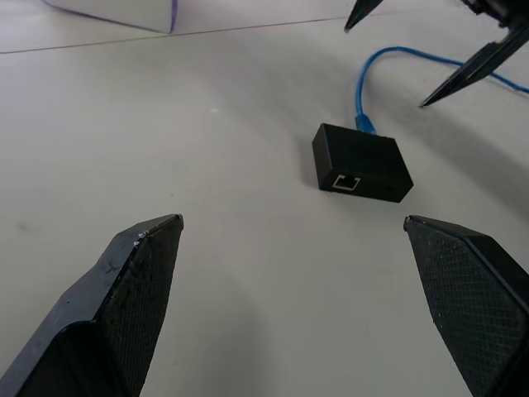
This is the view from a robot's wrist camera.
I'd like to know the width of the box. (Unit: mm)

58 mm

